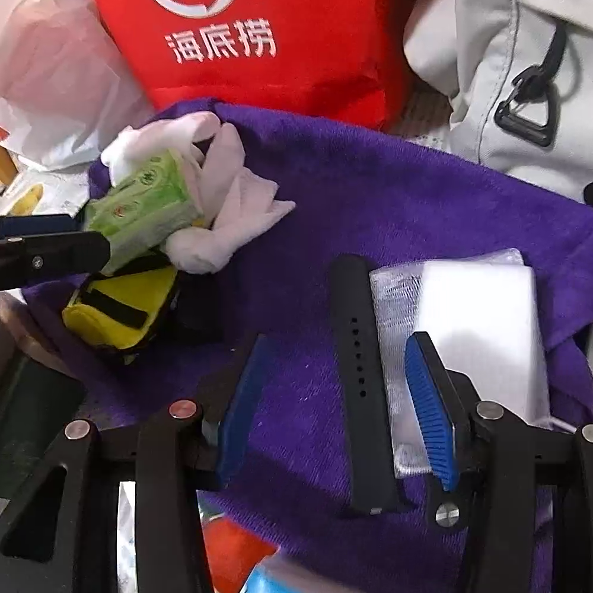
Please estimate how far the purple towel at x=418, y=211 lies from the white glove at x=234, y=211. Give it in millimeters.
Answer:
109
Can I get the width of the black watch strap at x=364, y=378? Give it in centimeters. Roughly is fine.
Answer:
2
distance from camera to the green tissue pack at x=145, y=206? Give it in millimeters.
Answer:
174
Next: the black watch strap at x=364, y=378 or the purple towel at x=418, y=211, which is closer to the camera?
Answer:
black watch strap
